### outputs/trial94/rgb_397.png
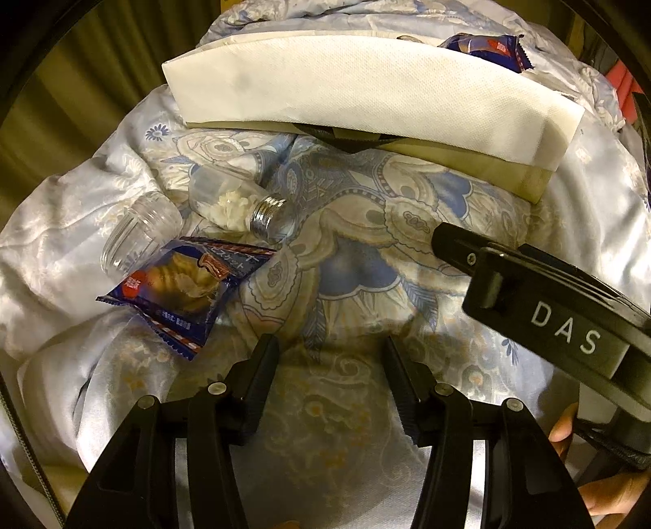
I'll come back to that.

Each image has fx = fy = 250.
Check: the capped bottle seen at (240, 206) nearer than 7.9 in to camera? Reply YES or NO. YES
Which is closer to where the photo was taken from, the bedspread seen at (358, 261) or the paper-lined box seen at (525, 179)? the bedspread
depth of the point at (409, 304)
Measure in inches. 4.8 in
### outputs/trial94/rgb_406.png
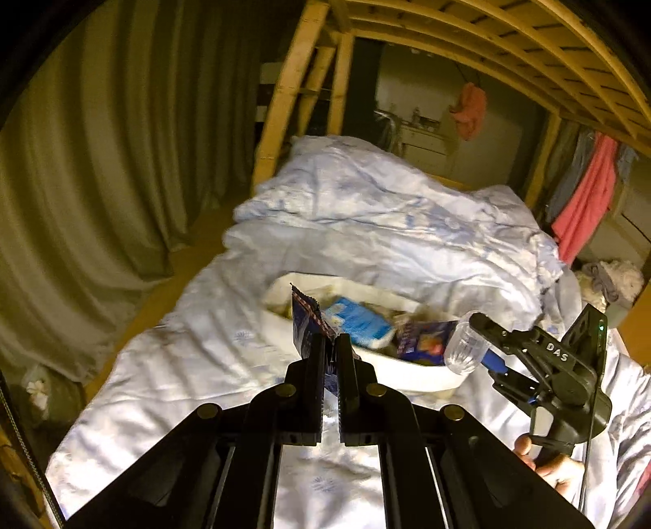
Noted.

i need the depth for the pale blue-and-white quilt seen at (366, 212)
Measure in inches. 23.3 in
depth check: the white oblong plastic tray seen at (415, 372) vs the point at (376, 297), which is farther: the point at (376, 297)
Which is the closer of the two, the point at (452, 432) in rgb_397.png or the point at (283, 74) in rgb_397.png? the point at (452, 432) in rgb_397.png
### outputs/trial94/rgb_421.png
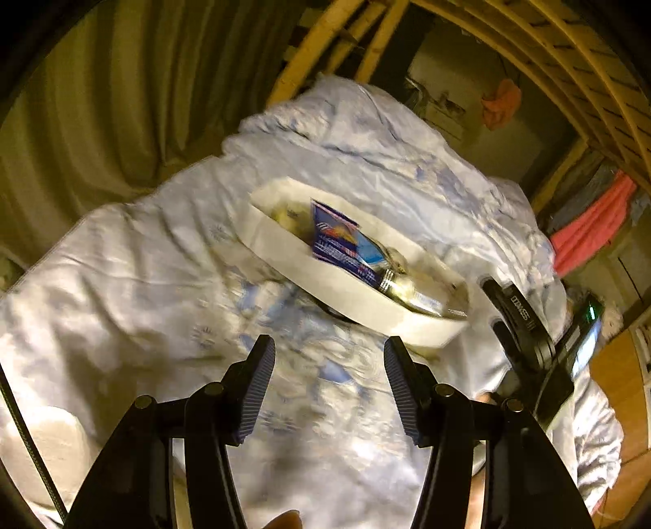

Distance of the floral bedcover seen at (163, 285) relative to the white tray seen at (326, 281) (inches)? 6.8 in
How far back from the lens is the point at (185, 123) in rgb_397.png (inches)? 7.3 in
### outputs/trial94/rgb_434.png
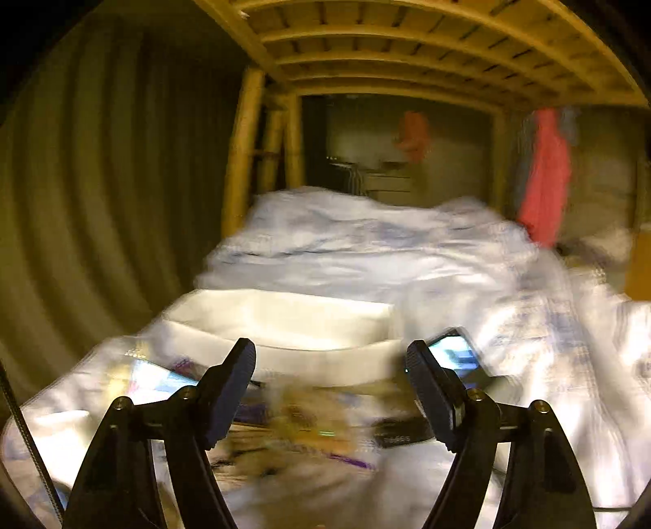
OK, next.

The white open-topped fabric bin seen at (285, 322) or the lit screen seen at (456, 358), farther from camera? the white open-topped fabric bin
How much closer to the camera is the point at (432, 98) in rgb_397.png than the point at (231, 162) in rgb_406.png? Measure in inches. 56.8 in
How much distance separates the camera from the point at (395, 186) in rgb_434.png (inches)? 72.7 in
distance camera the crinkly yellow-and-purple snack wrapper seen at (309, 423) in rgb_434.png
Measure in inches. 7.5 in
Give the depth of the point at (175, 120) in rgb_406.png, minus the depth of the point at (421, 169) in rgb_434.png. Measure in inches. -48.1 in
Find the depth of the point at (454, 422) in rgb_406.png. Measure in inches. 2.4 in
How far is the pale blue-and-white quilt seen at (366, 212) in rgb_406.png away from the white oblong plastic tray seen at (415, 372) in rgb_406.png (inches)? 16.2 in
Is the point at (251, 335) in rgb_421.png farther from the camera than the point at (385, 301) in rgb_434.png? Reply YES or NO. NO
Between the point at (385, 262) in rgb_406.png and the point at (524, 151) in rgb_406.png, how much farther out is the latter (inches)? 41.2 in
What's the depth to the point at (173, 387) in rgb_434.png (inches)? 7.5 in
